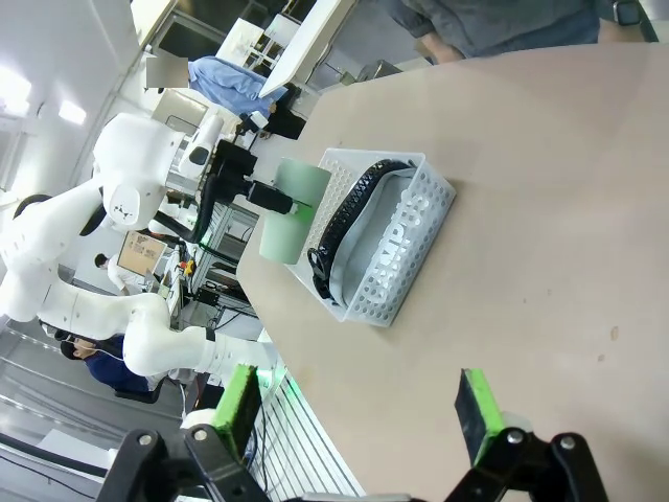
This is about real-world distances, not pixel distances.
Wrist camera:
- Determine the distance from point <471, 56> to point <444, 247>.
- 0.341 metres
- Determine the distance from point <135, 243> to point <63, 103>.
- 1.651 metres
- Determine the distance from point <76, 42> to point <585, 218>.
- 3.722 metres
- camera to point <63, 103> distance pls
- 2.733 metres
